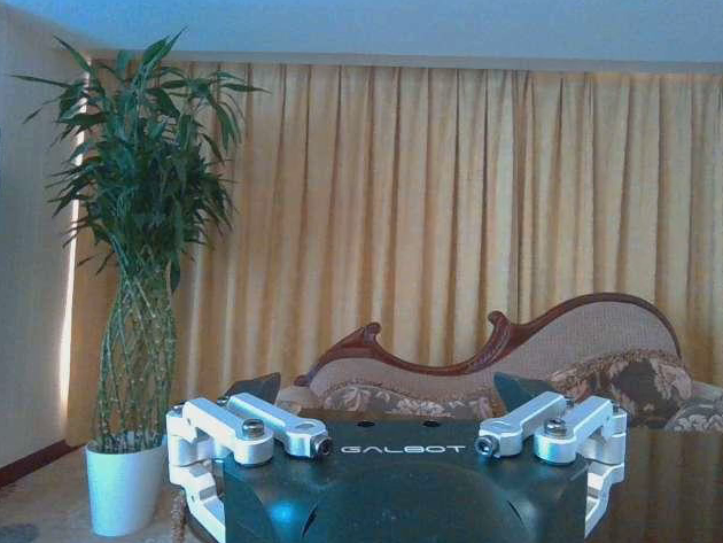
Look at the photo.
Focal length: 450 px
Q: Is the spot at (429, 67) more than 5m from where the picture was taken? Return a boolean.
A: false
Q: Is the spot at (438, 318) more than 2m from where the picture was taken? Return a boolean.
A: true
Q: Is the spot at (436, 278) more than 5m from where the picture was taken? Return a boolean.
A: false
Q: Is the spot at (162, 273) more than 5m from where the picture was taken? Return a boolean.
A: false
